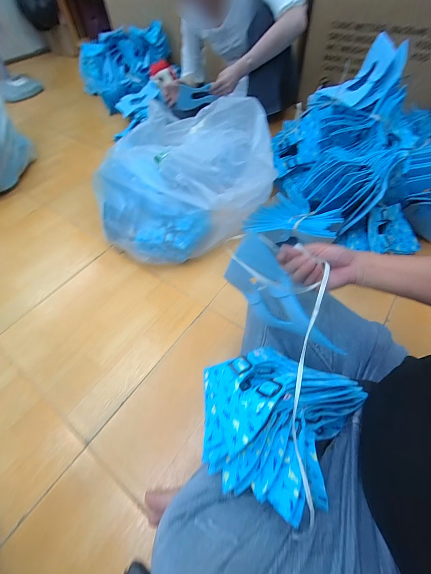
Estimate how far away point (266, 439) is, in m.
0.325
